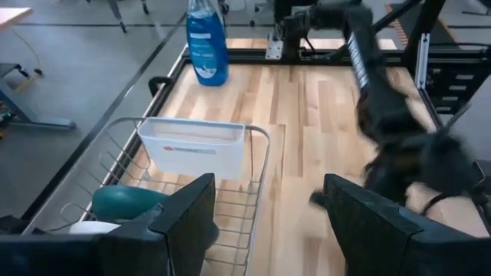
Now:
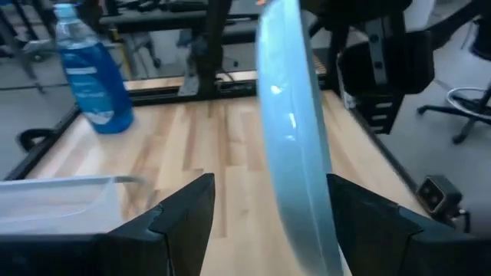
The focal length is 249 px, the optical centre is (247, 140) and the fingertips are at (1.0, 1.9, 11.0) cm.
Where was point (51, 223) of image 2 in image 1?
[207, 148]
